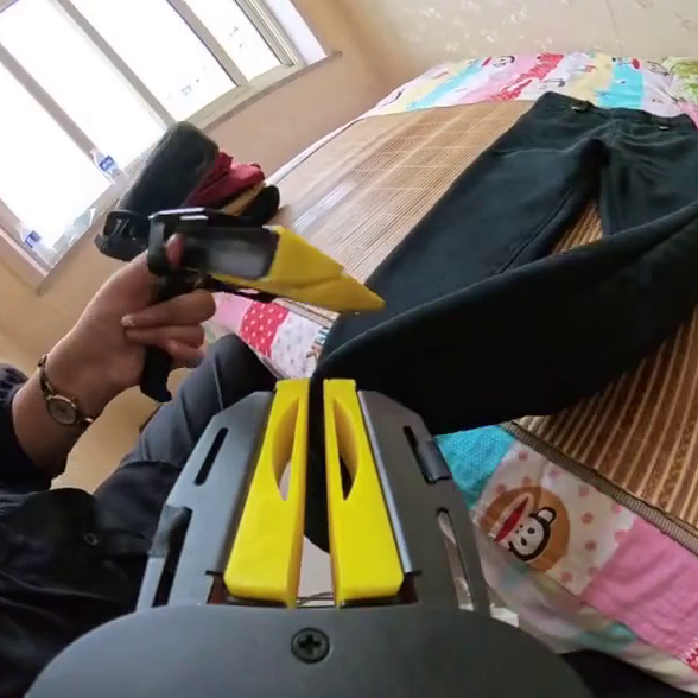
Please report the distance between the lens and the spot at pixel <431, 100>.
94 centimeters
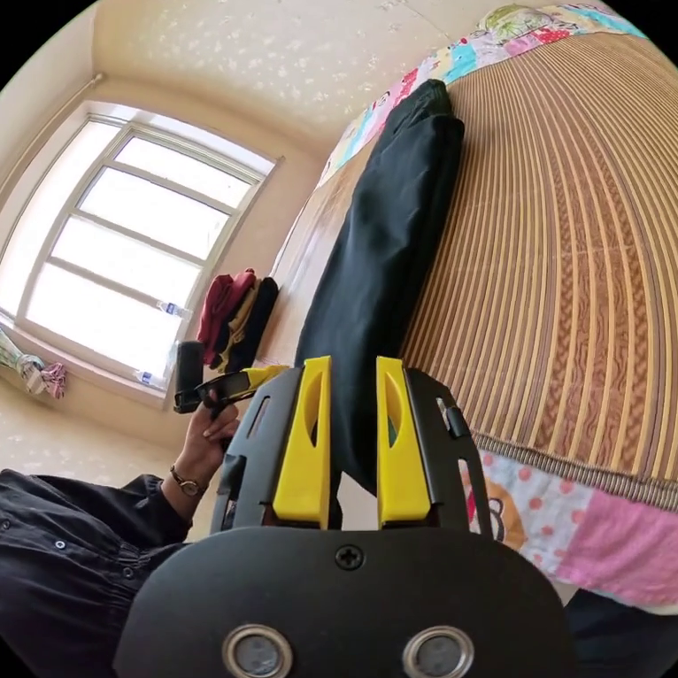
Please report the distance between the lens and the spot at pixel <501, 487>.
12 centimeters
